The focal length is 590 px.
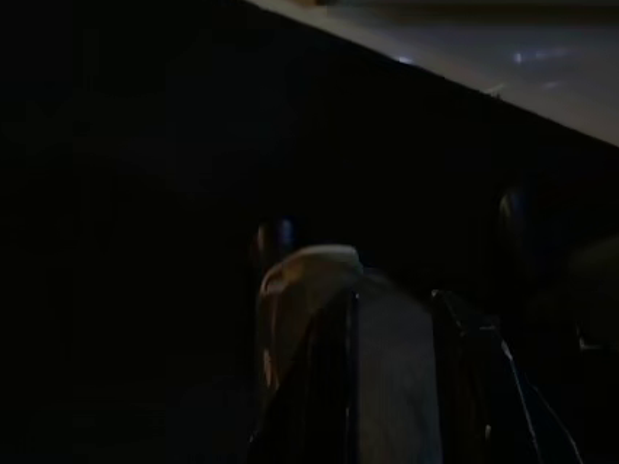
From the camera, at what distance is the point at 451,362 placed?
0.287 feet

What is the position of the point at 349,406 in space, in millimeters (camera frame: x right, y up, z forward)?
(6, -24, 82)

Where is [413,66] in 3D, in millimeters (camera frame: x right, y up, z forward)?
(119, 189, 664)

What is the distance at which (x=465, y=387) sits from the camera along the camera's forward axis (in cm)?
8.0

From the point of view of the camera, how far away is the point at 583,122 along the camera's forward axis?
0.70 m

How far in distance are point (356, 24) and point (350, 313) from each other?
0.60 metres

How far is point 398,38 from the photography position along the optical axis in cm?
65.9

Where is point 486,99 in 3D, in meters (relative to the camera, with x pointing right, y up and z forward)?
(0.208, 0.157, 0.680)

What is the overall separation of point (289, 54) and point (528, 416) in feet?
2.02

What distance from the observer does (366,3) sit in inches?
24.56

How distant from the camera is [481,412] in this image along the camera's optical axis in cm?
7.4

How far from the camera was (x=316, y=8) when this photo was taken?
0.65 metres

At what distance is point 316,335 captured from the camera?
9.5cm

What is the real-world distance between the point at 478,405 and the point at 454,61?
25.65 inches

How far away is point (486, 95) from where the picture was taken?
68.0 centimetres
